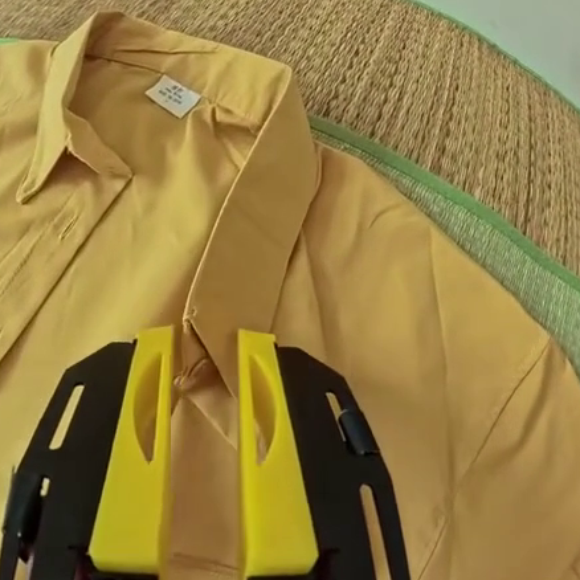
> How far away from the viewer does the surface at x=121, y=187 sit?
About 24.8 centimeters.
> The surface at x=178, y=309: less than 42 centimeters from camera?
yes
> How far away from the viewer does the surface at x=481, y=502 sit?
Looks like 22.8 centimeters.
